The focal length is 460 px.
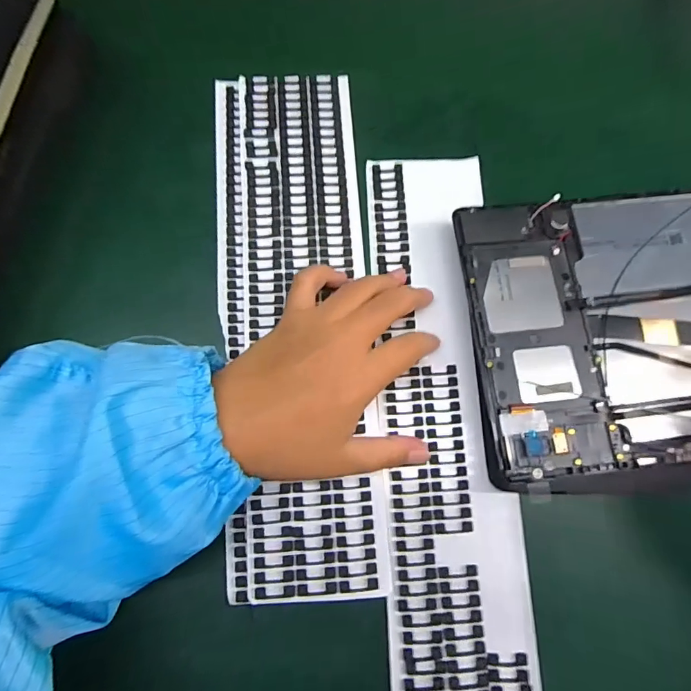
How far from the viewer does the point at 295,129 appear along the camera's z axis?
29.1 cm

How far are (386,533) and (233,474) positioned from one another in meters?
0.09

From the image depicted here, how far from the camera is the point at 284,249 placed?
10.66 inches

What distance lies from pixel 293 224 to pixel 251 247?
2.9 cm

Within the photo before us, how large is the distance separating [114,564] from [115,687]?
3.31 inches

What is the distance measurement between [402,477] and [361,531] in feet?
0.11

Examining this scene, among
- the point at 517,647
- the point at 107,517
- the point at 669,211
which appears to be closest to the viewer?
the point at 107,517

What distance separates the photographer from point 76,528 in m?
0.18

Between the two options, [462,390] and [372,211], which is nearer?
[462,390]

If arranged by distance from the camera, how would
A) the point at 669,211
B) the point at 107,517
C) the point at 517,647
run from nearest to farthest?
the point at 107,517 < the point at 517,647 < the point at 669,211

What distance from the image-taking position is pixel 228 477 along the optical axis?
0.20 metres

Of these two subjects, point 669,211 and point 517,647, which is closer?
point 517,647

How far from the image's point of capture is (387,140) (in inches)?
11.64

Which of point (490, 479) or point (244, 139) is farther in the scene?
point (244, 139)

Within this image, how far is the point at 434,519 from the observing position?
240 mm

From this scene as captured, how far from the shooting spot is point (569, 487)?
8.90 inches

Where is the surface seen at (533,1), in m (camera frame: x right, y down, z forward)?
(0.218, -0.397, 0.520)

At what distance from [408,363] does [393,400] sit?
0.106ft

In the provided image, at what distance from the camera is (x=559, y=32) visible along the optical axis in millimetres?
518

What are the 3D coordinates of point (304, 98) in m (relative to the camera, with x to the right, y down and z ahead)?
(-0.027, -0.162, 0.297)

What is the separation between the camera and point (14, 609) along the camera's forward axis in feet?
0.57

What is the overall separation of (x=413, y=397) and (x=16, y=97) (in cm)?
28.0

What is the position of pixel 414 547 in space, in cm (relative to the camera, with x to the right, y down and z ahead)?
(3.6, 10.4, 23.7)
